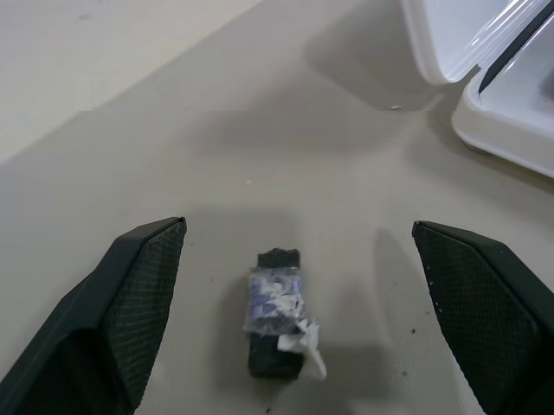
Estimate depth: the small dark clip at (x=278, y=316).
0.102 m

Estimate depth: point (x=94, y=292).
0.062 m

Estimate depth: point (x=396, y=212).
0.129 m

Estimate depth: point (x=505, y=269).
0.067 m

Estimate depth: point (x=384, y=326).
0.104 m

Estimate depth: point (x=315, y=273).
0.120 m

